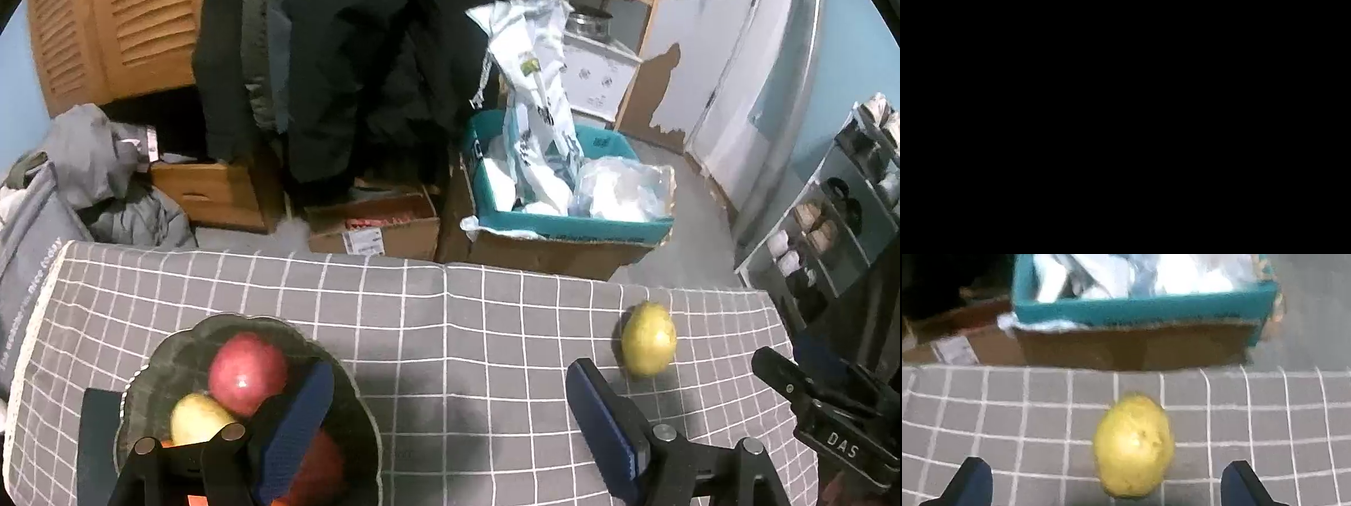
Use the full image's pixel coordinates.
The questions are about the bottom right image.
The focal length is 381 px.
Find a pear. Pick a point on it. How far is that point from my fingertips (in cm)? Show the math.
Where the fingertips would meet: pixel (1108, 473), depth ≈ 12.9 cm
Pear: pixel (1135, 445), depth ≈ 25.9 cm
Ahead = object depth − fingertip depth = 25.9 − 12.9 = 13.0 cm
Right of the fingertips ≈ 1.9 cm
Down from the fingertips ≈ 1.6 cm
Total distance = √(ahead² + right² + down²) = √(13.0² + 1.9² + 1.6²) = 13.2 cm
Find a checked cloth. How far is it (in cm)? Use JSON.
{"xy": [1337, 439], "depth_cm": 30.4}
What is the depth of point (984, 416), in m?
0.332
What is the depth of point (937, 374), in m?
0.349
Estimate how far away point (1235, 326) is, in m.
0.495
